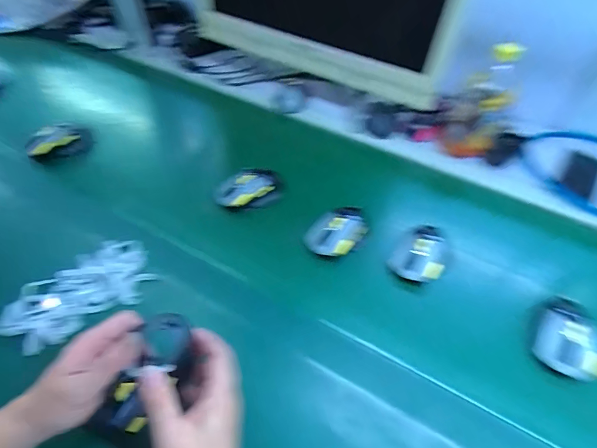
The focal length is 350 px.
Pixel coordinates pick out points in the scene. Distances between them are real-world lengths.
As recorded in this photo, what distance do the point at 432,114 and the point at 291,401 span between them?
0.592 m

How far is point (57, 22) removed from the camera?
3.456 feet

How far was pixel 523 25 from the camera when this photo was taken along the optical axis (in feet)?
2.142

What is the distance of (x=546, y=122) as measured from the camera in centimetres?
77.9

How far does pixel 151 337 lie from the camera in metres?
0.330

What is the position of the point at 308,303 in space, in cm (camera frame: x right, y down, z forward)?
(1.5, 11.2, 49.9)

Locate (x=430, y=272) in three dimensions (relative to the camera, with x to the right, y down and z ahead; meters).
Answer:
(0.189, 0.069, 0.505)

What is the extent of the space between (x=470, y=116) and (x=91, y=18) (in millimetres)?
1188

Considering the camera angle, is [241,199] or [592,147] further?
[592,147]

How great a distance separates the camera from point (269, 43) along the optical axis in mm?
721

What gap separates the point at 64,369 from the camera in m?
0.323

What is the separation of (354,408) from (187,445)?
0.189 meters

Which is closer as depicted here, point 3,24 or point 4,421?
point 4,421

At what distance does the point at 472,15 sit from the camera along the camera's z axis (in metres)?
0.598

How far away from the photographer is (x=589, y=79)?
727 millimetres

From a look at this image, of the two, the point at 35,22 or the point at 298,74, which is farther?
the point at 35,22

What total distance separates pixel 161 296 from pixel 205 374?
186 mm

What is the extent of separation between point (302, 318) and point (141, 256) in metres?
0.248

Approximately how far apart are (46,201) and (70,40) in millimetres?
636

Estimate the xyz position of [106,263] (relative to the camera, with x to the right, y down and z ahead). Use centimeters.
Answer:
(-26.8, 5.5, 49.2)

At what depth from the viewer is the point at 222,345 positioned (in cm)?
35.9

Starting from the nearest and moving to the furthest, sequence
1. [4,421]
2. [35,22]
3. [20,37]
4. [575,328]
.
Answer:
1. [4,421]
2. [575,328]
3. [20,37]
4. [35,22]

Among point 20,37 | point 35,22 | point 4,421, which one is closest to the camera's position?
point 4,421
